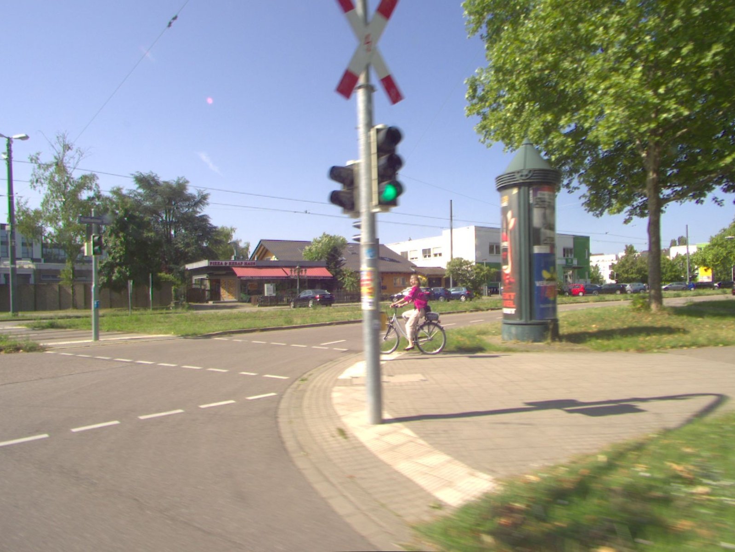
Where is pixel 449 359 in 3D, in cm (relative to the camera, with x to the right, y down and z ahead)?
(181, 176, 977)

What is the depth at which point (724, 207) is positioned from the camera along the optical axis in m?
19.3

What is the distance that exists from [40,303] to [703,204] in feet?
161

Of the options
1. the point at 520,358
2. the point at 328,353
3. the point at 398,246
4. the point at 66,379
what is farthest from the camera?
the point at 398,246

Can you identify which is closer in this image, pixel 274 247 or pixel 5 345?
pixel 5 345

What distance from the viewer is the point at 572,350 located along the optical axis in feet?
36.3

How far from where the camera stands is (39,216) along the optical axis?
125ft

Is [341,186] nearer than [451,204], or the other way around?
[341,186]

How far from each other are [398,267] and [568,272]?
33691mm

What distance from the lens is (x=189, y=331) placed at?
1486cm

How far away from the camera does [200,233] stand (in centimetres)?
6584

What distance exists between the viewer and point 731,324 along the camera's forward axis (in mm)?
13975

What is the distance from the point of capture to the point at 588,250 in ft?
255

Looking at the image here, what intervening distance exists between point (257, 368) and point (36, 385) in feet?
11.5

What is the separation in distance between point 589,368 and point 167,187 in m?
66.4

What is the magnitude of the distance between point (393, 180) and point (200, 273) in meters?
46.2

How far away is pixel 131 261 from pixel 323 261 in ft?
72.2

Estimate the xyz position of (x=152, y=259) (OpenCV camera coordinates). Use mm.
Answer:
(-17685, -1323, 38086)

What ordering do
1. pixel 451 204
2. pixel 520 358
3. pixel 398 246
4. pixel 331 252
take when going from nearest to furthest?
pixel 520 358
pixel 331 252
pixel 451 204
pixel 398 246

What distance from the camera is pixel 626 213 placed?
2426 centimetres

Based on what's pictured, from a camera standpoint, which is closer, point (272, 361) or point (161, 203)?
point (272, 361)

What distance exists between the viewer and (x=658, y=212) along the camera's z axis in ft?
52.2

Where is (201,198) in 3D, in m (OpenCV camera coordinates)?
(-25.01, -11.27, 69.51)
